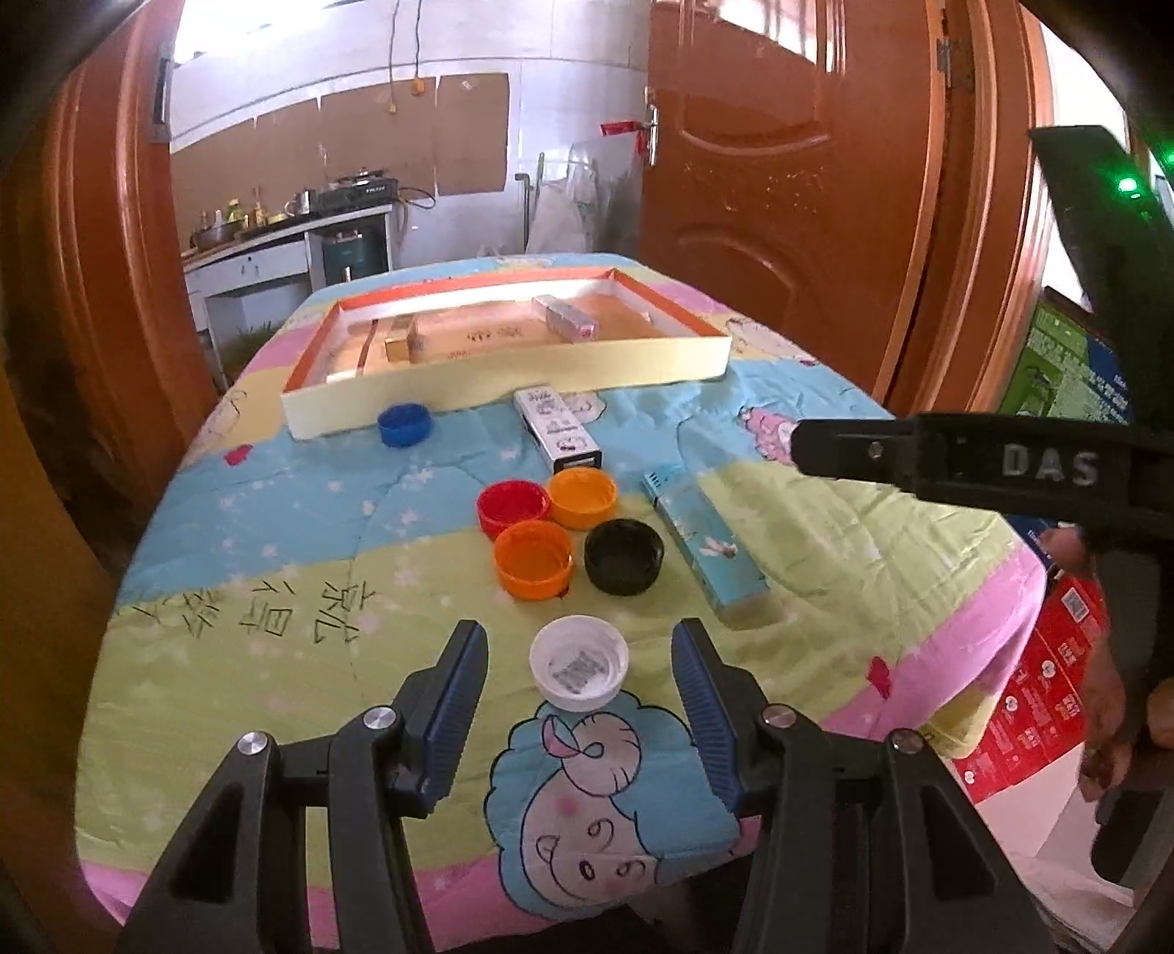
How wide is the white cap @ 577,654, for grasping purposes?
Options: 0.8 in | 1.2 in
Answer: 1.2 in
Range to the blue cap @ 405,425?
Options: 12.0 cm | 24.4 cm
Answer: 24.4 cm
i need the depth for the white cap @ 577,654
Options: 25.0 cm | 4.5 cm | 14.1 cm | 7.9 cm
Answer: 14.1 cm
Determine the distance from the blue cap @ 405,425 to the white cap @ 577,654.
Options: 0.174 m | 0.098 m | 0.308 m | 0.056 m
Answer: 0.174 m
